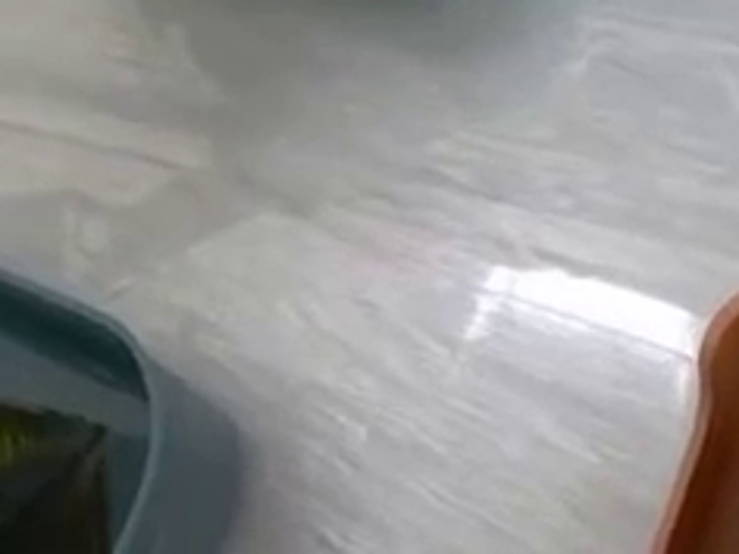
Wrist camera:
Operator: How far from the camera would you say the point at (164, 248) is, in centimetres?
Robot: approx. 35.8 centimetres
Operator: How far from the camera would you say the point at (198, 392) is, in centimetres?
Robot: approx. 33.9 centimetres
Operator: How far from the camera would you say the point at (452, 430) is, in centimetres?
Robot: approx. 30.9 centimetres
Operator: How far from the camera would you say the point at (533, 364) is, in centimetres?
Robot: approx. 30.7 centimetres
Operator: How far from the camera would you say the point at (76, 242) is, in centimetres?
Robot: approx. 37.1 centimetres
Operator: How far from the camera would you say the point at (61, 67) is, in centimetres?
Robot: approx. 39.4 centimetres
